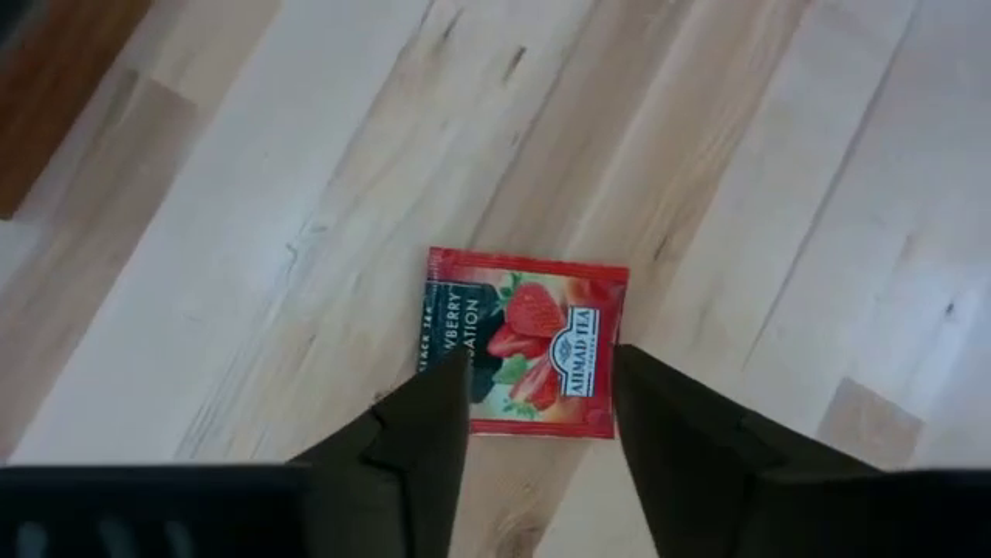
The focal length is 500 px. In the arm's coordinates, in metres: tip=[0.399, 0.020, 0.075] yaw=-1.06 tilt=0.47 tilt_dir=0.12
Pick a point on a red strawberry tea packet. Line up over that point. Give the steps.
Red strawberry tea packet: at (527, 341)
Going straight down, the gripper lands at: (489, 354)
Gap right in the picture: about 0.014 m
Gap up in the picture: about 0.005 m
Picture right, in the arm's axes = (cos(yaw), sin(yaw)) = (cos(-1.06), sin(-1.06)) = (0.489, -0.872)
Picture up, in the arm's axes = (-sin(yaw), cos(yaw)) = (0.872, 0.489)
Move = gap right * picture right + gap up * picture up = 0.014 * (0.489, -0.872) + 0.005 * (0.872, 0.489) = (0.011, -0.010) m
Target = tip + move = (0.399, 0.020) + (0.011, -0.010) = (0.410, 0.010) m
Length of the move = sqrt(0.011^2 + (-0.010)^2) = 0.015 m
Lined up already (within 0.02 m)? 0.015 < 0.02, so yes
